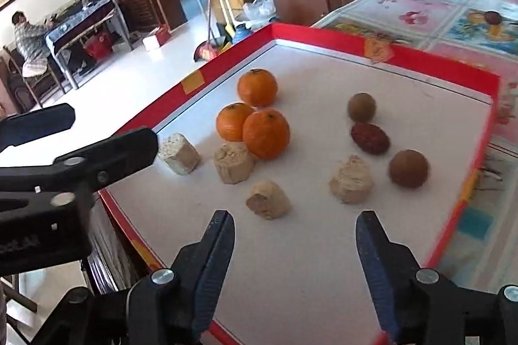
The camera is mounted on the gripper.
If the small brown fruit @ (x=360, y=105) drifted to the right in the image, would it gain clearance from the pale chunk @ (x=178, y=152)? yes
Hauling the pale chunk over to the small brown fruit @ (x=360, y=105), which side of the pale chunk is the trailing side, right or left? left
